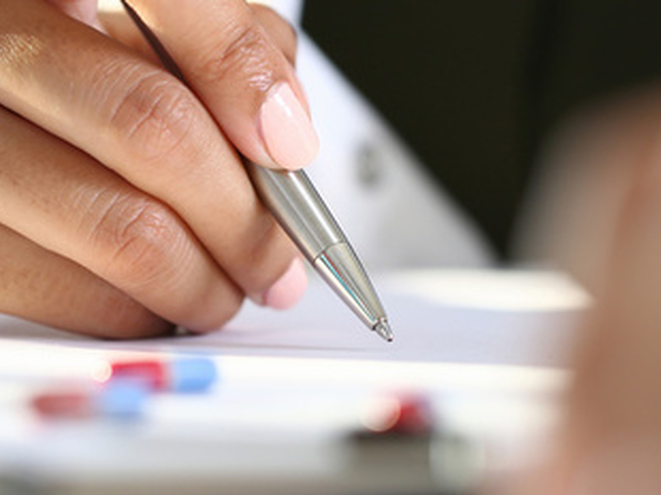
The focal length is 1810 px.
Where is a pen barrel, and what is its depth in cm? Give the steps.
Position in the image: (297, 210)
Endpoints: (256, 165), (331, 246)
Apparent size = √((331 - 256)² + (246 - 165)²) = 110 px
True size ≈ 2.2 cm
Depth = focal length × true size / apparent size = 1810 × 2.2 / 110 = 36.2 cm
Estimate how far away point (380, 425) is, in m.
0.307
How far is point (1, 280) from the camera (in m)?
0.378
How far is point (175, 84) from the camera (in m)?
0.361
